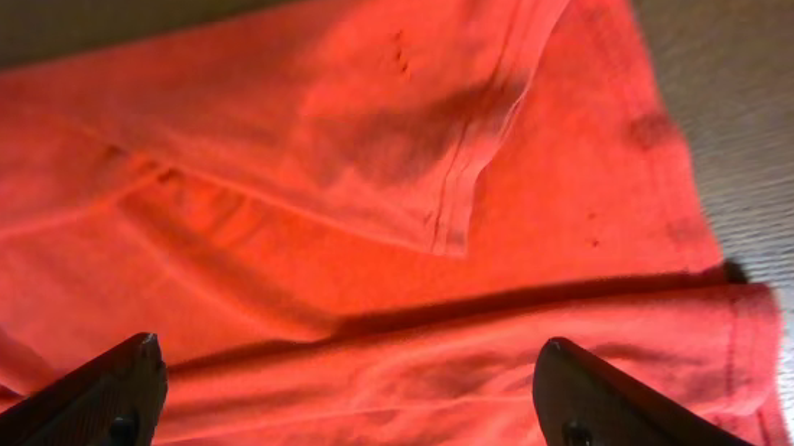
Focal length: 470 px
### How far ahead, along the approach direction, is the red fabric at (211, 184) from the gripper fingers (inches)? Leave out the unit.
5.7

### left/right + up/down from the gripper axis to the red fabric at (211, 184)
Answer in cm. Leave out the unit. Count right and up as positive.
(-7.1, -2.6)

